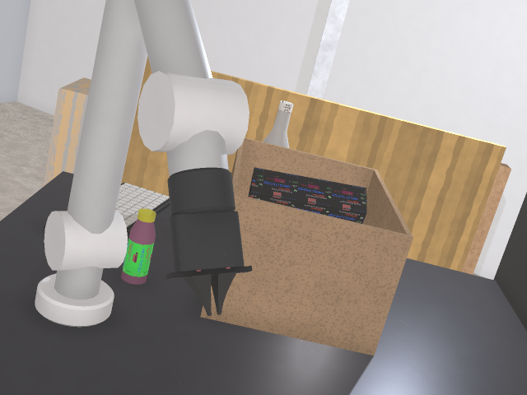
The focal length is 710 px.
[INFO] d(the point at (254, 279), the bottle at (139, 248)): 21 centimeters
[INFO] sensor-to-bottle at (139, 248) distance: 121 centimeters
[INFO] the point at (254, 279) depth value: 116 centimeters
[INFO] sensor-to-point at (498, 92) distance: 354 centimeters
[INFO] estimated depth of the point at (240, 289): 117 centimeters
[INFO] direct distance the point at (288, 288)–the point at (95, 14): 363 centimeters
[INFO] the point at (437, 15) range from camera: 359 centimeters
